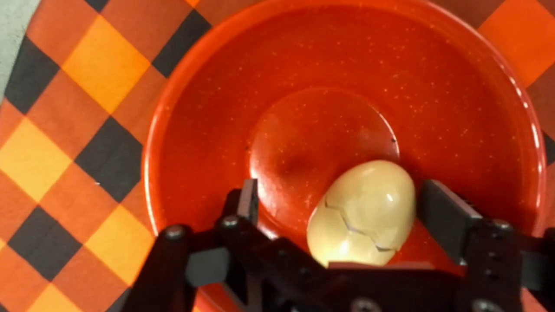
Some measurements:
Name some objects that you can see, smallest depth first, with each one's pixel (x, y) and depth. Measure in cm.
- cracked toy egg: [367, 213], 15.0 cm
- red bowl: [291, 96], 17.8 cm
- orange checkered tablecloth: [87, 77], 19.4 cm

